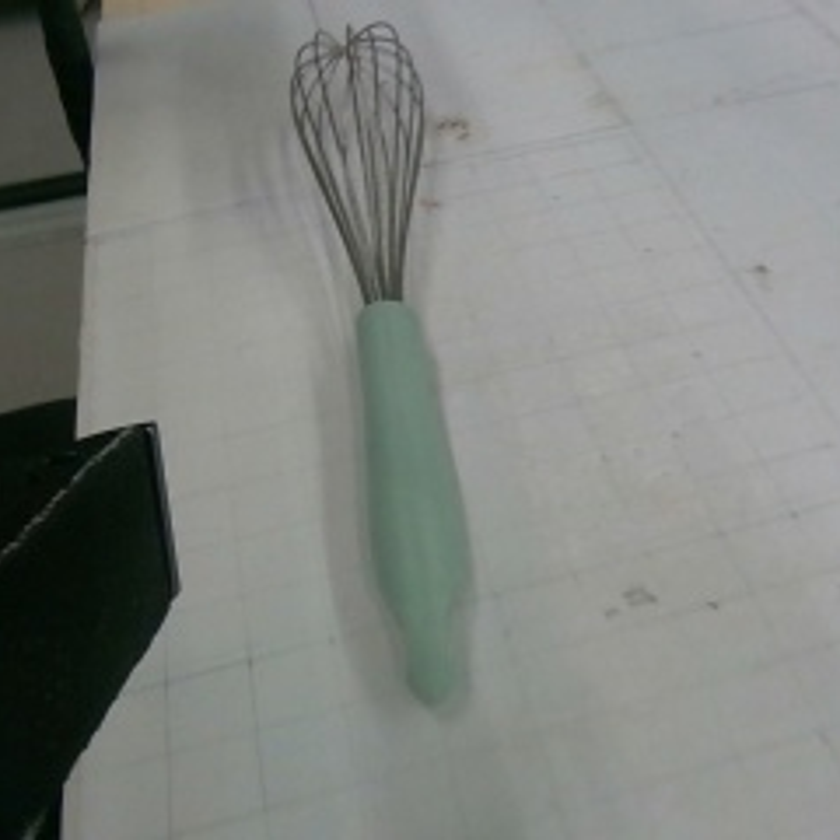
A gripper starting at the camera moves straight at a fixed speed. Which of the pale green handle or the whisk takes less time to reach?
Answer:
the pale green handle
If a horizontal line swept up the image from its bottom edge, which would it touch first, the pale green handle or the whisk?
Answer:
the pale green handle
